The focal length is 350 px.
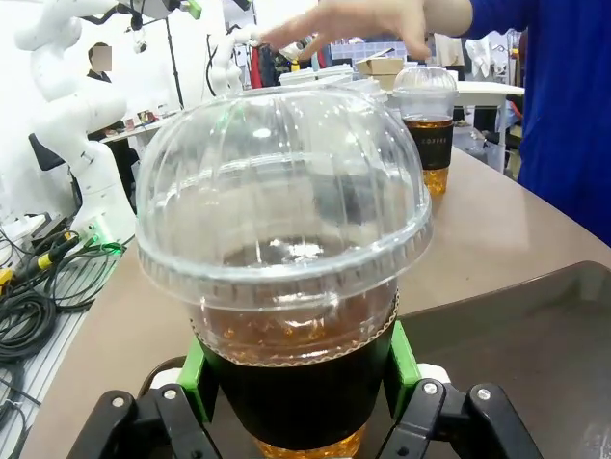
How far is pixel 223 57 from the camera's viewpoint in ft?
7.178

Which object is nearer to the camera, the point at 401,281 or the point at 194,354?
the point at 194,354

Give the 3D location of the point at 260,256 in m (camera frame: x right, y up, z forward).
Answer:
(-0.010, -0.006, 0.078)

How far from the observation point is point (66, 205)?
294.7 cm

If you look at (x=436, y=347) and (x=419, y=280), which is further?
(x=419, y=280)

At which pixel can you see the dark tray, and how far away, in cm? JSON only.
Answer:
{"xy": [536, 326], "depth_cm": 22.3}

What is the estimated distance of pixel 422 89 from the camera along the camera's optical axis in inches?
15.58

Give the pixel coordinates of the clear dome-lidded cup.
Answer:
(285,239)

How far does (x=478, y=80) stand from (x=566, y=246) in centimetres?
418.3

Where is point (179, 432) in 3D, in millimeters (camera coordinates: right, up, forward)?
(-33, -53, 77)

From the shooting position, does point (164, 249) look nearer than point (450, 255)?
Yes

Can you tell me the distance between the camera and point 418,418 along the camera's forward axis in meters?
0.081

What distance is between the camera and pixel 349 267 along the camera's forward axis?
7.7 centimetres

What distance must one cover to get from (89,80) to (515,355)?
0.969 m

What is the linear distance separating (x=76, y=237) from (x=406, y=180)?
0.765 m

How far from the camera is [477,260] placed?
31.9 cm

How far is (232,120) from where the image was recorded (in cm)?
8.4

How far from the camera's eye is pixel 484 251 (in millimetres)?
332

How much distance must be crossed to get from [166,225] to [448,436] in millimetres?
101
